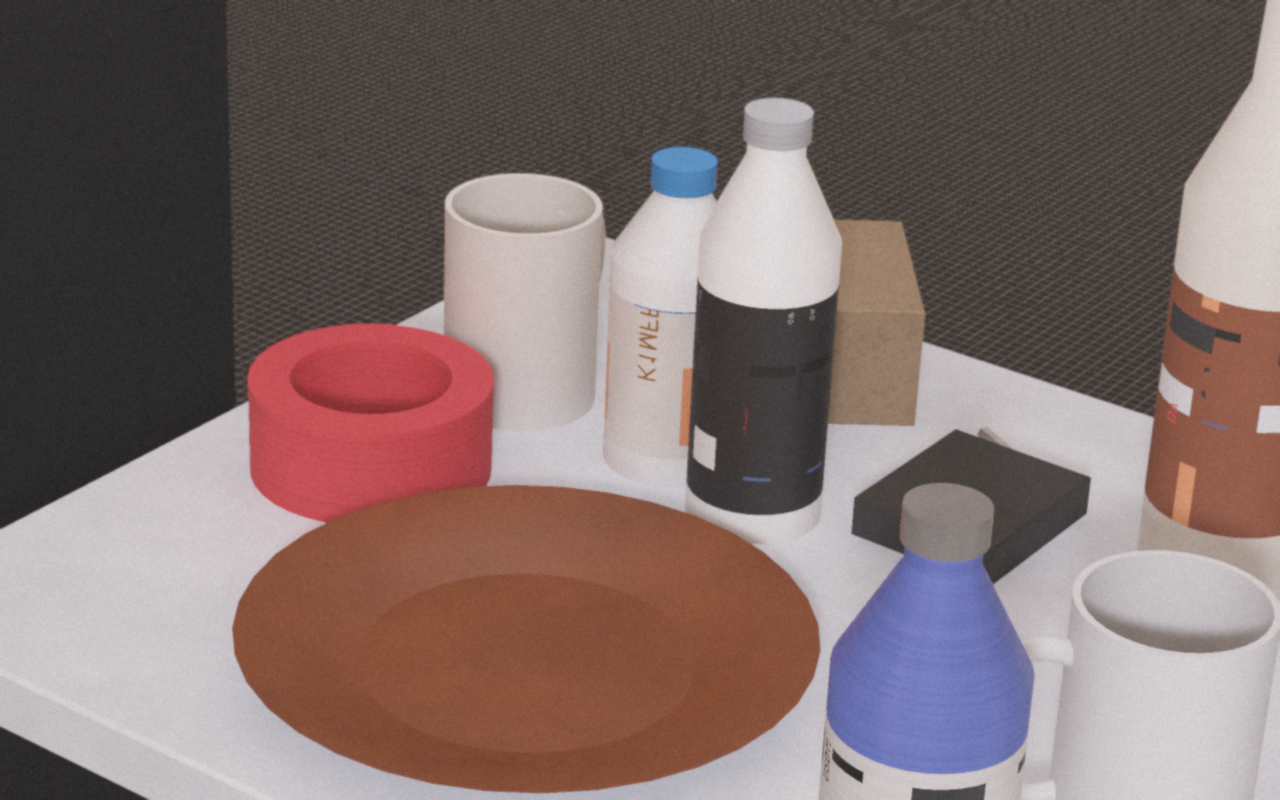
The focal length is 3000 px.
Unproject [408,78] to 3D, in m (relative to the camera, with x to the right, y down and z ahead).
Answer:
(-0.283, -0.393, 3.672)

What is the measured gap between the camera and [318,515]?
1.376 metres

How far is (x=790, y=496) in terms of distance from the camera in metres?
1.368

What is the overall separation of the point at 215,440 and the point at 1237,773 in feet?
1.798

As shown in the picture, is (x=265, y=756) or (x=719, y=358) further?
(x=719, y=358)

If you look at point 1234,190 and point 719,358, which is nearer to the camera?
point 1234,190

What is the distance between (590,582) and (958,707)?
0.367 meters

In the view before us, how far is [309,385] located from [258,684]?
24.7 cm

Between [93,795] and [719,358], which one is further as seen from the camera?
[93,795]

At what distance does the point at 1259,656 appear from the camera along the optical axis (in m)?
1.100

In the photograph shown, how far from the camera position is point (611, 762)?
119.1cm

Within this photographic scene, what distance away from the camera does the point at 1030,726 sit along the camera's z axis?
124.8 cm

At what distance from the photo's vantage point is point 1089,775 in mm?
1128

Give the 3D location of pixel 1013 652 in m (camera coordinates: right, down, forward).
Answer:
(0.124, 0.084, 1.001)

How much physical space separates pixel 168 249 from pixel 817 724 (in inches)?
28.39

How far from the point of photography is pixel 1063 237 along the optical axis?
130.75 inches

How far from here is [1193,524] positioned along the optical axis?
132.1cm
